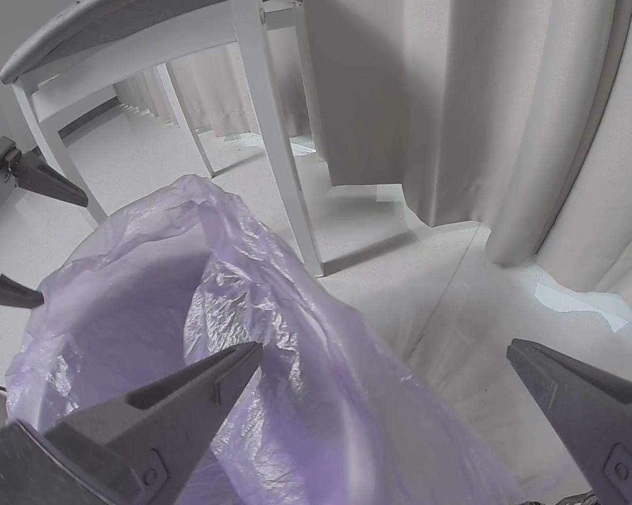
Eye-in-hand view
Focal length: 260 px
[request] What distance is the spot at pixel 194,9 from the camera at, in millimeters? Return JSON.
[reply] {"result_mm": 169}
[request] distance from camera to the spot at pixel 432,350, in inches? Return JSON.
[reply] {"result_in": 12.9}
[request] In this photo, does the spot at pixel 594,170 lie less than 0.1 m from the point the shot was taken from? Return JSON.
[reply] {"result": false}
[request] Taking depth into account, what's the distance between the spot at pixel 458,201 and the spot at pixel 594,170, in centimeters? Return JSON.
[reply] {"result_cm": 21.5}
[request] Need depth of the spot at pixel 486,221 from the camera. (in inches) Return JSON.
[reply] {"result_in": 14.9}
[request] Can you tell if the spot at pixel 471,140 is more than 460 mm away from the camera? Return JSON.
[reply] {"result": false}
